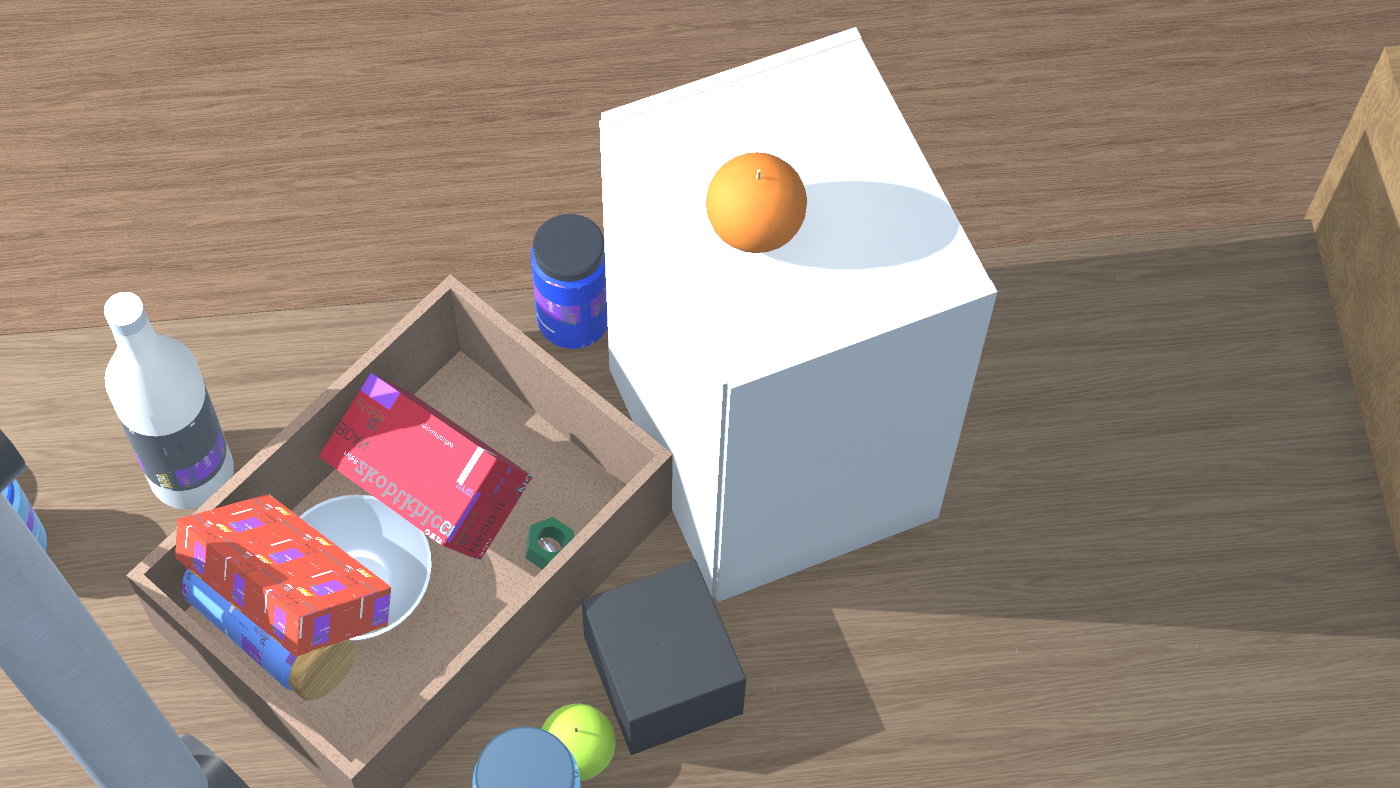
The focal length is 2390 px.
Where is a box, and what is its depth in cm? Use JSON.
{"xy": [663, 656], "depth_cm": 196.2}
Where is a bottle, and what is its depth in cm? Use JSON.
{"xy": [164, 408], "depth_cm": 194.2}
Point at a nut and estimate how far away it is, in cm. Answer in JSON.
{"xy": [544, 531], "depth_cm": 207.9}
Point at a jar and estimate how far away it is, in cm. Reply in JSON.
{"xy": [570, 281], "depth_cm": 207.5}
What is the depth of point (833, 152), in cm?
180.0
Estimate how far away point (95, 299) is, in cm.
314.8
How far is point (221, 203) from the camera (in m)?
3.217
